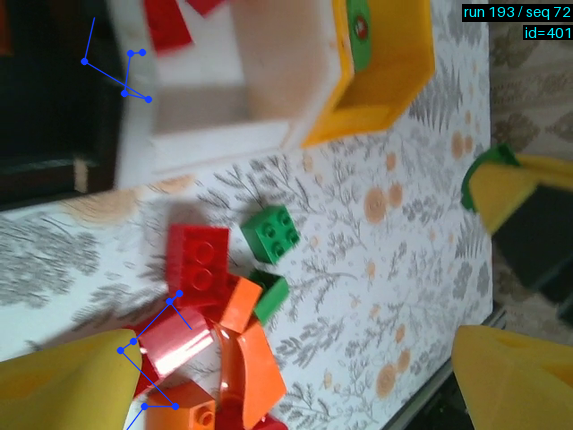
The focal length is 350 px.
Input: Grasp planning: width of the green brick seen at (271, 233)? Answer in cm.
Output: 3.7 cm.
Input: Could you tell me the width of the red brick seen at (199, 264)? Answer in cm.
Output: 3.6 cm.
